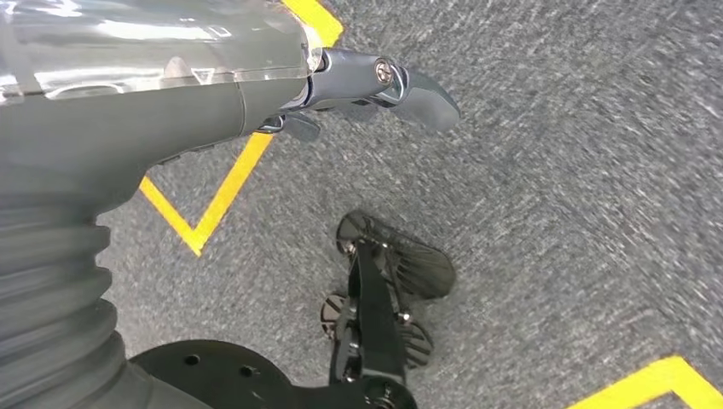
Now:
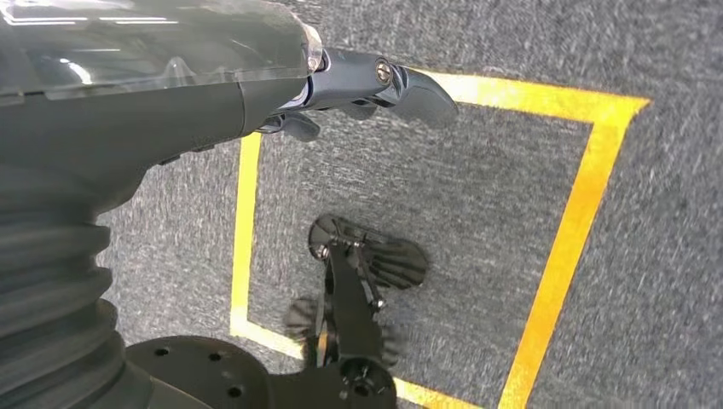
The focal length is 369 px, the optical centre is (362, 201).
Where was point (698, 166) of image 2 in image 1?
out of view
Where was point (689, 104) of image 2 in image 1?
out of view
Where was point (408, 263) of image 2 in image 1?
moved
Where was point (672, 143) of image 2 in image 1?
out of view
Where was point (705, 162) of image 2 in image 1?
out of view
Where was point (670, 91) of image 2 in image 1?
out of view
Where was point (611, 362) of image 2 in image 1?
out of view
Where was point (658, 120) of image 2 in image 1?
out of view
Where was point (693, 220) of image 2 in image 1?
out of view
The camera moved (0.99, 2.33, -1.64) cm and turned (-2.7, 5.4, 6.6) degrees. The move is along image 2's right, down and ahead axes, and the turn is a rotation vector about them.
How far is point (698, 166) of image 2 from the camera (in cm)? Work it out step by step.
Same point in image 1: out of view, so can't triangulate
Depth ≈ 9.7 cm
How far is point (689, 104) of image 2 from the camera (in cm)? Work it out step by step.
Same point in image 1: out of view, so can't triangulate
Depth ≈ 9.4 cm
